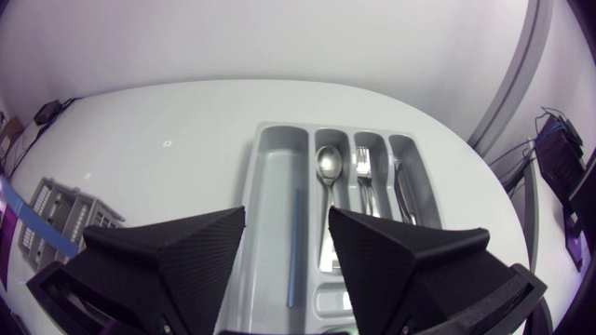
What distance separates the spot at pixel column 252, row 25 from the camera? Tell me briefly.
I'd say 45.9 cm.

Which of the spot at pixel column 362, row 52 and the spot at pixel column 192, row 322 is at the greater distance from the camera? Tell me briefly.
The spot at pixel column 362, row 52 is the farther one.

Is the spot at pixel column 254, row 127 less than 30 cm out from the lens?
No.

Give me the direct distance from the spot at pixel column 362, row 52 to the spot at pixel column 176, row 117. Tell me briefly.
It's about 50.9 cm.

Along the viewing direction, how far away is the spot at pixel column 176, row 117? Tell me briefly.
Close to 44.8 cm.

So how far is the spot at pixel column 304, row 153 from the spot at pixel column 252, row 25? Tell me briefly.
That's roughly 36.4 cm.

